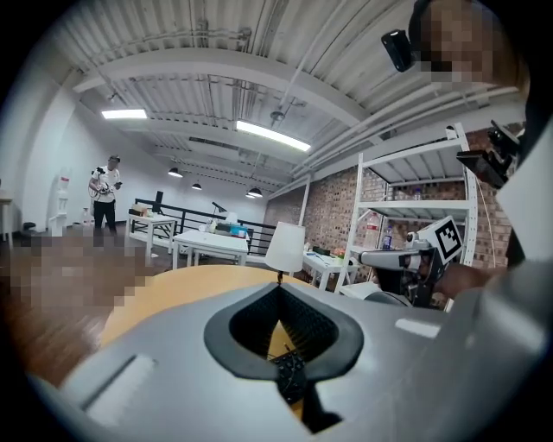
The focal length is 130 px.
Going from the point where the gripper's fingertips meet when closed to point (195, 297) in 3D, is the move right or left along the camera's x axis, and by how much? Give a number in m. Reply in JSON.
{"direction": "left", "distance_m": 0.364}

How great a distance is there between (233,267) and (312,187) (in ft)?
9.479

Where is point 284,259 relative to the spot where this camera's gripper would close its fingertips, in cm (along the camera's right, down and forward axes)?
(1.2, 9.6, 35.7)

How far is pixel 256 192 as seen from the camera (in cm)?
420.1

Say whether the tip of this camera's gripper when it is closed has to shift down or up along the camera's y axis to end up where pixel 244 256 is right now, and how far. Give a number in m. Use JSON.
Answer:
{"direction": "down", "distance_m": 0.361}

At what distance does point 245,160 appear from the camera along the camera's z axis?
3522 mm

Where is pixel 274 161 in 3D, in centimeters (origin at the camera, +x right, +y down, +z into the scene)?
(-14.7, -170.6, 368.5)

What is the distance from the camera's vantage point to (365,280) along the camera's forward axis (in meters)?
1.466

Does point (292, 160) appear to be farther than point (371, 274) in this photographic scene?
Yes

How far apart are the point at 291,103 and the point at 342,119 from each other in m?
0.837

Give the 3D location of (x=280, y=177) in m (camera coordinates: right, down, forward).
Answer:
(0.040, -1.532, 4.644)

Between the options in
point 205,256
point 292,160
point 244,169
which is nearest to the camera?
point 205,256

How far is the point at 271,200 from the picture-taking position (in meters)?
5.851

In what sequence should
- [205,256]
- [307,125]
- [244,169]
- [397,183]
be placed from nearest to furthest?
[397,183] → [307,125] → [205,256] → [244,169]

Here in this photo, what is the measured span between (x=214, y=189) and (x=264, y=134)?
12.802 feet

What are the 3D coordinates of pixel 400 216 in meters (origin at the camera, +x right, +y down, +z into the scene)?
(1.342, -0.031, 1.136)

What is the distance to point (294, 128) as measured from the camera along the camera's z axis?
2.230 metres

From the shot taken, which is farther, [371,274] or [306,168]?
[306,168]

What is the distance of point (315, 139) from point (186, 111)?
2820mm

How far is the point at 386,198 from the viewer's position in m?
1.361

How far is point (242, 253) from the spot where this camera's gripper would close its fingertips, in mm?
1347

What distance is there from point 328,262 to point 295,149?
265.0 centimetres

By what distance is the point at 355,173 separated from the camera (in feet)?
6.544

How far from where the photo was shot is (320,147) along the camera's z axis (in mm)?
2503

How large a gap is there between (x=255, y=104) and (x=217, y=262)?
3.096m

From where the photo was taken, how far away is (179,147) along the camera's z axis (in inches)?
134.28

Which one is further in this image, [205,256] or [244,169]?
[244,169]
